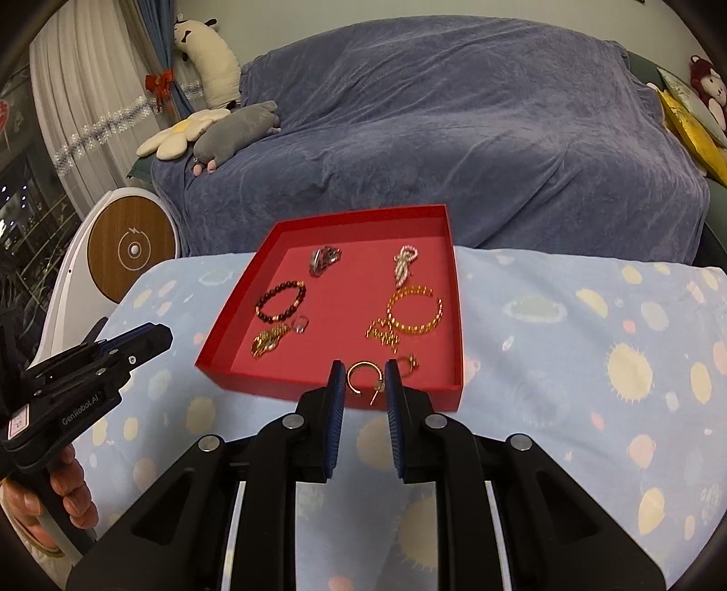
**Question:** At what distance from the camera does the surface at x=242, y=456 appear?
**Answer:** The camera is separated from the surface at x=242, y=456 by 2.5 in.

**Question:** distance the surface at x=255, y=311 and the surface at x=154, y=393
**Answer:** The distance from the surface at x=255, y=311 to the surface at x=154, y=393 is 7.3 in.

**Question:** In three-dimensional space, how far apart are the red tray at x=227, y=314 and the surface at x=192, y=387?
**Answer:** The actual distance between the red tray at x=227, y=314 and the surface at x=192, y=387 is close to 4.0 in.

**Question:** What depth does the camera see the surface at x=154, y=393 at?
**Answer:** In this image, the depth of the surface at x=154, y=393 is roughly 10.7 in.

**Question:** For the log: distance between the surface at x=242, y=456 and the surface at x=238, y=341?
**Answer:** The 3D distance between the surface at x=242, y=456 and the surface at x=238, y=341 comes to 10.3 in.

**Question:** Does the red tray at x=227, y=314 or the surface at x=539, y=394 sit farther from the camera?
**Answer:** Of the red tray at x=227, y=314 and the surface at x=539, y=394, the more remote from the camera is the red tray at x=227, y=314.

